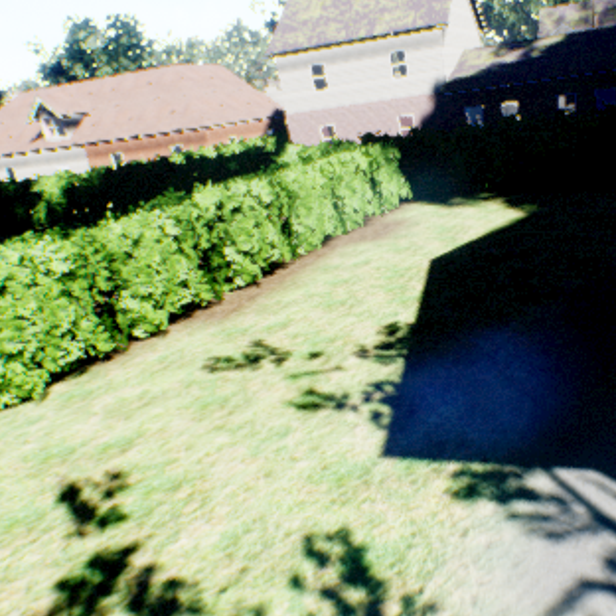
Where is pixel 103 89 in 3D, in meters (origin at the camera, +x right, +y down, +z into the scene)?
(-14.54, -16.17, 49.62)

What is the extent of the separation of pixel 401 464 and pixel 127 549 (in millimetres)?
2708

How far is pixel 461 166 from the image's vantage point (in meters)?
21.3

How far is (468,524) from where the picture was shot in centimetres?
544

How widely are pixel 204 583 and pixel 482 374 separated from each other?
432 cm

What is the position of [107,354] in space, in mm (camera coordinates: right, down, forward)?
(-3438, 808, 12078)

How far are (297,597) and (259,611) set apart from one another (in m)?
0.30

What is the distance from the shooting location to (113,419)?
9259mm

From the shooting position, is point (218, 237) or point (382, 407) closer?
point (382, 407)

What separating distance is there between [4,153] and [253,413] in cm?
4839

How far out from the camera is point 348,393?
8.45 metres

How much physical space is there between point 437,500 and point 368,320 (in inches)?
214

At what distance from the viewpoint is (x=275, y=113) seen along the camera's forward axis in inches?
1931

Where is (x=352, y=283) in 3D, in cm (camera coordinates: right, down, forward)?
(103, -54, 1354)

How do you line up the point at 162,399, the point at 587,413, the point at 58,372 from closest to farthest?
1. the point at 587,413
2. the point at 162,399
3. the point at 58,372

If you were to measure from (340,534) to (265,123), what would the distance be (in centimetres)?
4513

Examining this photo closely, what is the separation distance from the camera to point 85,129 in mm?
47534

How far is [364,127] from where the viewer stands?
121ft

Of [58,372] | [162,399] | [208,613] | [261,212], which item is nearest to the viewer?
[208,613]

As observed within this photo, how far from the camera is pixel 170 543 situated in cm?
623

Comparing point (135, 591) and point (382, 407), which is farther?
point (382, 407)

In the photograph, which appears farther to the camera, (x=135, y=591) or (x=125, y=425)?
(x=125, y=425)

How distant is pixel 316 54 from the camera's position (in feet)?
121
